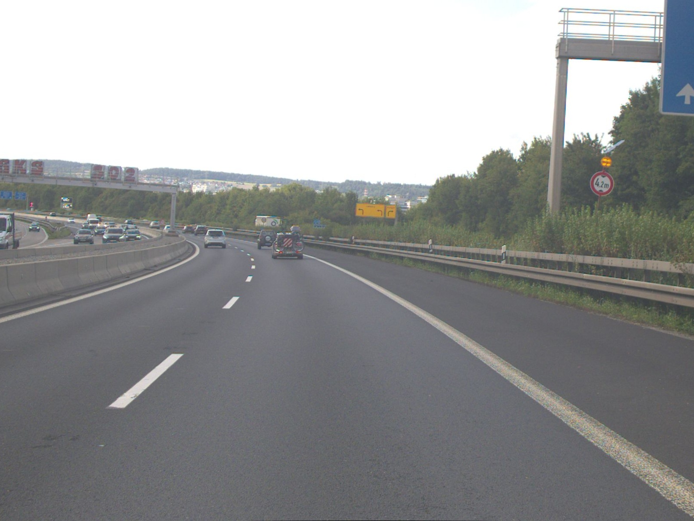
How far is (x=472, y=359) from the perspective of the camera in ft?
60.5

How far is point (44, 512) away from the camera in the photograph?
821 cm

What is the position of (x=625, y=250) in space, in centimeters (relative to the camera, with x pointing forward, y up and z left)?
(3251, 23, -611)

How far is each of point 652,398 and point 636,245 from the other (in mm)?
18476

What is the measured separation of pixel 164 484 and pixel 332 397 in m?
4.98

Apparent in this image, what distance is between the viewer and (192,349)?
19.6 m

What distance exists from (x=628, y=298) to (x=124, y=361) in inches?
656

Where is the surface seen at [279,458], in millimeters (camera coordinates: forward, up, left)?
(10345, -1368, 468)

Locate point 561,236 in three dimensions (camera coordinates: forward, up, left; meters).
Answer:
(40.70, 0.65, -5.88)

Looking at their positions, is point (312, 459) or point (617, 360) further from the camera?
point (617, 360)

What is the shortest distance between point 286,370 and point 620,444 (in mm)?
6372

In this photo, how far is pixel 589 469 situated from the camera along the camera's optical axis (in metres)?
9.81

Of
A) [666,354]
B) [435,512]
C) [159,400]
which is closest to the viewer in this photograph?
[435,512]

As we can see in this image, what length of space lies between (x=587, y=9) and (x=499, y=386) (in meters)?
35.0

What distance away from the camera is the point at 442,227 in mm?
73126

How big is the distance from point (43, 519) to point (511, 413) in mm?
5737

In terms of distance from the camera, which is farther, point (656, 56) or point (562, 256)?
point (656, 56)

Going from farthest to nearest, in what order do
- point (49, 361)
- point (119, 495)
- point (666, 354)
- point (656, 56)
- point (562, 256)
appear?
point (656, 56) > point (562, 256) > point (666, 354) > point (49, 361) > point (119, 495)

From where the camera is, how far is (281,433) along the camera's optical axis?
1148 centimetres

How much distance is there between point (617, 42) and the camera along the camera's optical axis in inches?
1888

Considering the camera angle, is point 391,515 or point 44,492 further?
point 44,492

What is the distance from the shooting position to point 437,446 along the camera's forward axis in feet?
35.5

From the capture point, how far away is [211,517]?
8.14 metres
